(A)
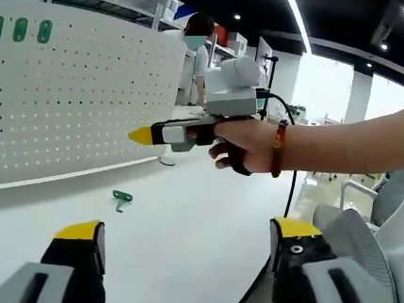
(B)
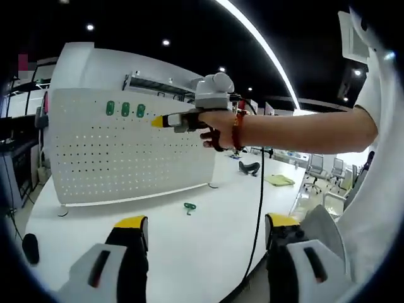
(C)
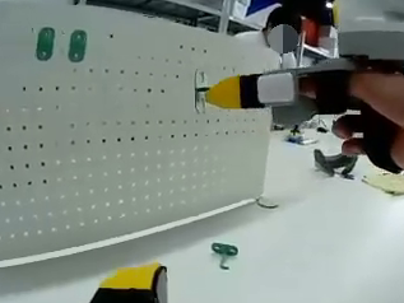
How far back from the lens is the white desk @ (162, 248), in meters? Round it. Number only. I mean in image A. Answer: 0.30
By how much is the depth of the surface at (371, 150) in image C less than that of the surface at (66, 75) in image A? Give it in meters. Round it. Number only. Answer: 0.12
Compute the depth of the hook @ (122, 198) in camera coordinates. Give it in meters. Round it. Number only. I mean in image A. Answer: 0.38
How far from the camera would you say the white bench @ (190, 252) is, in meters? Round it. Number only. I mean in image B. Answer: 0.25
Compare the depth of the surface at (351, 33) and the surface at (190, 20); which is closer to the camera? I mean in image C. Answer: surface at (351, 33)
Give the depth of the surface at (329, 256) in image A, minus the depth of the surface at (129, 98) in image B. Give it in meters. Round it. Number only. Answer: -0.27
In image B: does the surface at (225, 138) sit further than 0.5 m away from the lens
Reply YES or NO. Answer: NO
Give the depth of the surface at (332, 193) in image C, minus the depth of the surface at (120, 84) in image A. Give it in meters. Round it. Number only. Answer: 0.29
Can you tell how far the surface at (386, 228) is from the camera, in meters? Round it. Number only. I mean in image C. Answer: 0.48
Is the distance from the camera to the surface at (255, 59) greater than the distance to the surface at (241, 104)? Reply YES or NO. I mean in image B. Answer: NO
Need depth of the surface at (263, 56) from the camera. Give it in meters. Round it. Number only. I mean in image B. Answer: 2.30
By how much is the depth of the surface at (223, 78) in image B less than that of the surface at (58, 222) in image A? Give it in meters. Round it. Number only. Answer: 0.04
